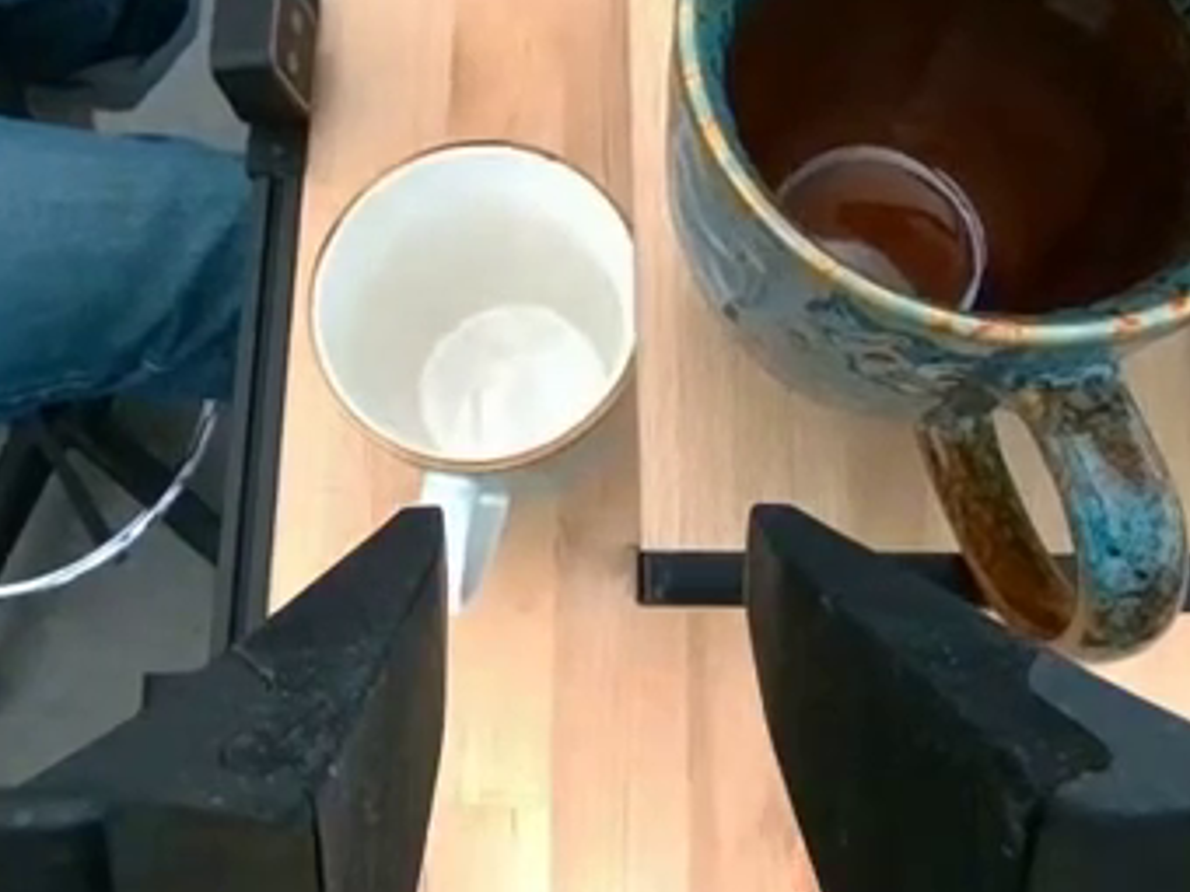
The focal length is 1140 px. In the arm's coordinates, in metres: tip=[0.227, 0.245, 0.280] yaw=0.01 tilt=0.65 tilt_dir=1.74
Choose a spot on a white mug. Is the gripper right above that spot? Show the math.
White mug: at (467, 302)
Spot straight below the gripper: (640, 638)
Offset right in the picture ≈ -0.044 m
Offset up in the picture ≈ 0.087 m
Picture right, in the arm's axes = (cos(yaw), sin(yaw)) = (cos(0.01), sin(0.01)) = (1.000, 0.010)
Picture up, in the arm's axes = (-sin(yaw), cos(yaw)) = (-0.010, 1.000)
Move = offset right × picture right + offset up × picture up = -0.044 × (1.000, 0.010) + 0.087 × (-0.010, 1.000) = (-0.045, 0.087) m
New position = tip + move = (0.227, 0.245) + (-0.045, 0.087) = (0.182, 0.332) m
Length of the move = √((-0.045)² + 0.087²) = 0.098 m
Lined up (within 0.02 m)? 0.098 ≥ 0.02, so no
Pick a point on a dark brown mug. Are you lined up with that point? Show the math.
Dark brown mug: at (1020, 50)
Spot straight below the gripper: (640, 638)
Offset right in the picture ≈ 0.079 m
Offset up in the picture ≈ 0.105 m
Picture right, in the arm's axes = (cos(yaw), sin(yaw)) = (cos(0.01), sin(0.01)) = (1.000, 0.010)
Picture up, in the arm's axes = (-sin(yaw), cos(yaw)) = (-0.010, 1.000)
Move = offset right × picture right + offset up × picture up = 0.079 × (1.000, 0.010) + 0.105 × (-0.010, 1.000) = (0.078, 0.106) m
New position = tip + move = (0.227, 0.245) + (0.078, 0.106) = (0.305, 0.351) m
Length of the move = √(0.078² + 0.106²) = 0.132 m
Lined up (within 0.02 m)? 0.132 ≥ 0.02, so no
